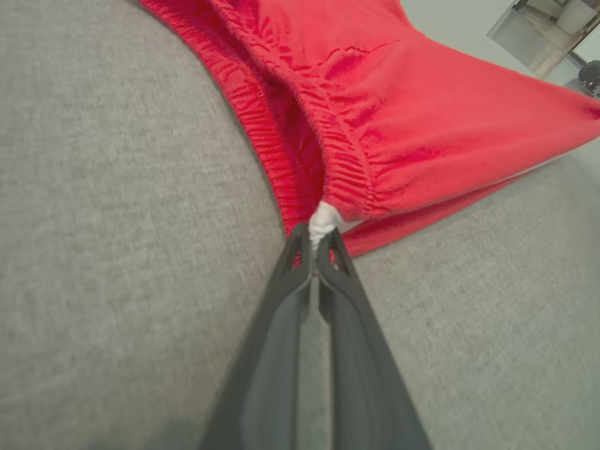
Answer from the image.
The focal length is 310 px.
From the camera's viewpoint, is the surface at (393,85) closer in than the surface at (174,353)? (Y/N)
N.
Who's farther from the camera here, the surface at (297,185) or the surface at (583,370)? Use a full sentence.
Depth comparison of the surface at (297,185) and the surface at (583,370): the farther is the surface at (583,370).
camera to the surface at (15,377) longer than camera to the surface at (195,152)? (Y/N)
N.
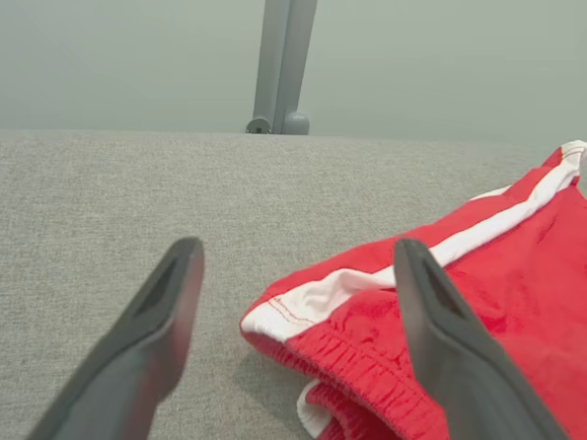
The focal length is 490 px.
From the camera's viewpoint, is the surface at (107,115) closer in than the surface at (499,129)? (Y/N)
Y.
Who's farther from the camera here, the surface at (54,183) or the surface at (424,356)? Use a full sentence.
Depth comparison of the surface at (54,183) and the surface at (424,356): the farther is the surface at (54,183).
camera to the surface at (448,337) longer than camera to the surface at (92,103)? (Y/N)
N.
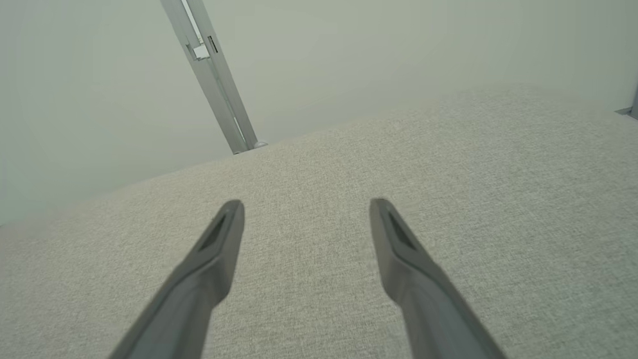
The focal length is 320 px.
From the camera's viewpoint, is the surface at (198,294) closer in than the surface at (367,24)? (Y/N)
Y.
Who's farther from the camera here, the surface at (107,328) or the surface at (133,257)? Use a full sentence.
Depth comparison of the surface at (107,328) and the surface at (133,257): the farther is the surface at (133,257).
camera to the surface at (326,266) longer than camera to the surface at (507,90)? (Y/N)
N.
